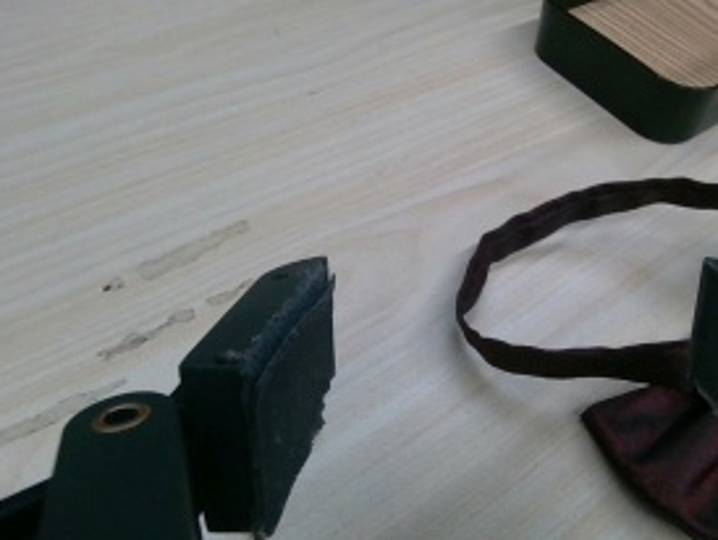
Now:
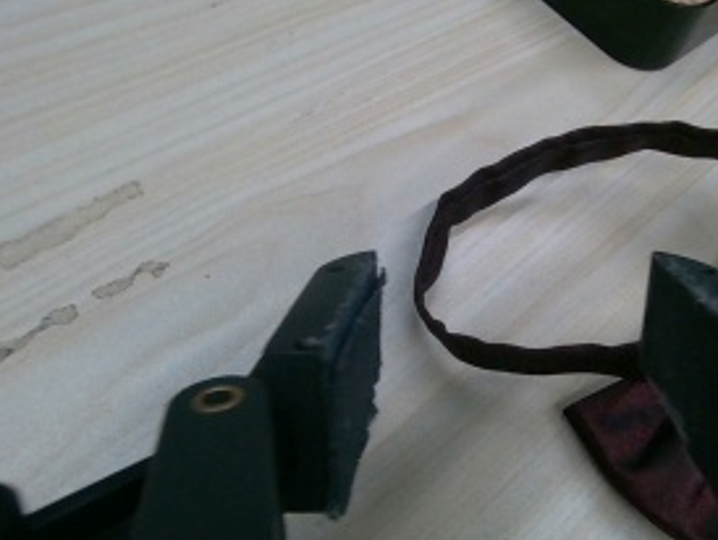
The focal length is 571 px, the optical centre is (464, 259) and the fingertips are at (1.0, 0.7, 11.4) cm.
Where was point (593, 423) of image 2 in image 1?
[603, 422]
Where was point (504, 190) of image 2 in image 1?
[536, 234]
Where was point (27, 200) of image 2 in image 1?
[165, 231]
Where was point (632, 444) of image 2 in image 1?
[639, 441]
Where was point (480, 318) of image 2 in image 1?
[513, 335]
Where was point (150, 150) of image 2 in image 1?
[257, 198]
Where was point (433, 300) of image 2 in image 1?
[474, 320]
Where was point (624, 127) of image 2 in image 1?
[637, 182]
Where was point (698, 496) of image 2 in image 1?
[696, 486]
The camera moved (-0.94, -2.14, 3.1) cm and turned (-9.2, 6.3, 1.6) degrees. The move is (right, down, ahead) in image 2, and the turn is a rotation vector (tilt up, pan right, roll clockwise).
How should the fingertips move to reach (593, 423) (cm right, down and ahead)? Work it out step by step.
In image 1: (603, 422)
Lens distortion: small
With the camera's turn undone = (603, 422) rotated by (9.2, -6.3, -1.6) degrees = (538, 321)
Shift in y = 321 − 423 = -102 px
Pixels from centre = 321 − 259 = 62 px
Depth = (focal length × move down − pixels from centre × move ahead) ÷ shift = (571 × (-2.14) − 62 × 3.1) ÷ (-102) = (-1221.94 − 192.2) ÷ (-102) = -1414.14 ÷ (-102) = 13.9 cm
Right of the camera = (x − centre x) × depth ÷ focal length = (593 − 464) × 13.9 ÷ 571 = 3.1 cm
Down from the camera = (y − centre y) × depth ÷ focal length = (423 − 259) × 13.9 ÷ 571 = 4.0 cm
From the fingertips = (right, down, depth) − fingertips = (3.1, 4.0, 13.9) − (1.0, 0.7, 11.4) = (2.1, 3.3, 2.5) cm
Is that point where the fingertips would close? no
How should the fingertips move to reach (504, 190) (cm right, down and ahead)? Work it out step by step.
In image 1: (536, 234)
Lens distortion: small
With the camera's turn undone = (536, 234) rotated by (9.2, -6.3, -1.6) degrees = (472, 140)
Shift in y = 140 − 190 = -50 px
Pixels from centre = 140 − 259 = -119 px
Depth = (focal length × move down − pixels from centre × move ahead) ÷ shift = (571 × (-2.14) − (-119) × 3.1) ÷ (-50) = (-1221.94 − (-368.9)) ÷ (-50) = -853.04 ÷ (-50) = 17.1 cm
Right of the camera = (x − centre x) × depth ÷ focal length = (504 − 464) × 17.1 ÷ 571 = 1.2 cm
Down from the camera = (y − centre y) × depth ÷ focal length = (190 − 259) × 17.1 ÷ 571 = -2.1 cm
From the fingertips = (right, down, depth) − fingertips = (1.2, -2.1, 17.1) − (1.0, 0.7, 11.4) = (0.2, -2.8, 5.7) cm
Is that point where the fingertips would close? no
